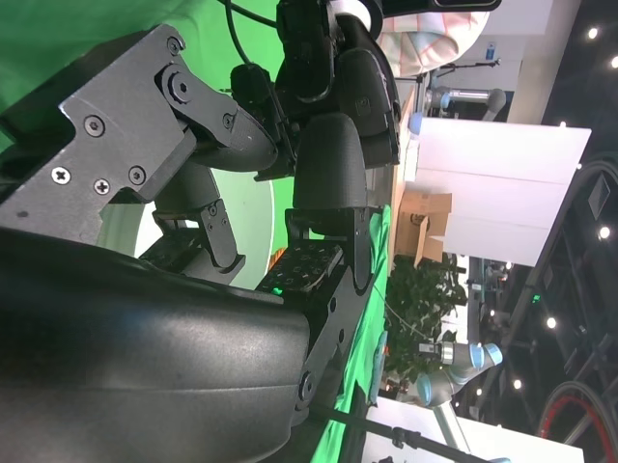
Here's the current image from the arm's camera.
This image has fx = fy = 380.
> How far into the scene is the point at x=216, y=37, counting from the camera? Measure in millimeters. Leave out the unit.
396
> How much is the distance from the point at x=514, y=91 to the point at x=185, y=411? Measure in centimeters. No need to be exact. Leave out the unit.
527
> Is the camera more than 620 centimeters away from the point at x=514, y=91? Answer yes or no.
No
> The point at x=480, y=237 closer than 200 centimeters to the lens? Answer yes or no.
No
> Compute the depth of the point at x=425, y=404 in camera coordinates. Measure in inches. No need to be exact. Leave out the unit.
61
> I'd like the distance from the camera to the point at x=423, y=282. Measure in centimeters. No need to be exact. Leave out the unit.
423
